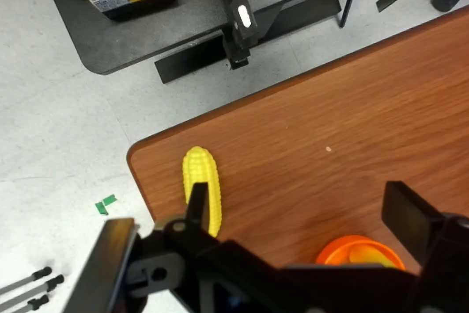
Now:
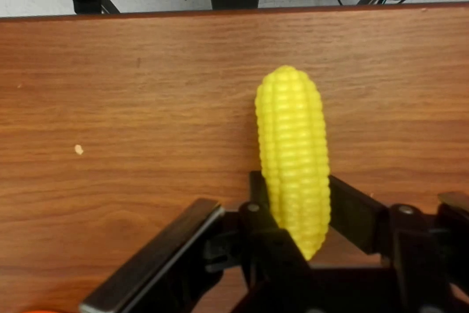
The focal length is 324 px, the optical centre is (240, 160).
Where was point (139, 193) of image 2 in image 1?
[366, 160]
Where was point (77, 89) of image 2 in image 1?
[318, 117]
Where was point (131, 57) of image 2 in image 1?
[341, 89]
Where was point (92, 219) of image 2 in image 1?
[346, 183]
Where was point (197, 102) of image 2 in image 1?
[382, 100]
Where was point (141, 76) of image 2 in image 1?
[350, 97]
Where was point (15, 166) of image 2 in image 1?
[298, 170]
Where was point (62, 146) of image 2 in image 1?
[319, 150]
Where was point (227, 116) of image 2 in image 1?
[400, 101]
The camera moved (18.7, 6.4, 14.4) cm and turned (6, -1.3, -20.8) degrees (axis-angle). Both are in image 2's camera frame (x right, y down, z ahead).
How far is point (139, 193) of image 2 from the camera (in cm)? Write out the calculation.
In image 1: (366, 160)
Lens distortion: small
Without the rotation = (366, 160) rotated by (-6, 1.3, 20.8) degrees = (361, 241)
Parallax in x = 361 - 139 = 222 px
Pixels from centre = 361 - 240 = 121 px
Depth = (focal length · move right - pixels from centre · move ahead) / parallax = (324 · 18.7 - 121 · 14.4) / 222 = (6058.8 - 1742.4) / 222 = 4316.4 / 222 = 19.4 cm
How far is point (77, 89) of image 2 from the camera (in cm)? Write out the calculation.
In image 1: (318, 117)
Lens distortion: small
Without the rotation = (318, 117) rotated by (-6, 1.3, 20.8) degrees = (330, 182)
Parallax in x = 330 - 77 = 253 px
Pixels from centre = 330 - 240 = 90 px
Depth = (focal length · move right - pixels from centre · move ahead) / parallax = (324 · 18.7 - 90 · 14.4) / 253 = (6058.8 - 1296) / 253 = 4762.8 / 253 = 18.8 cm
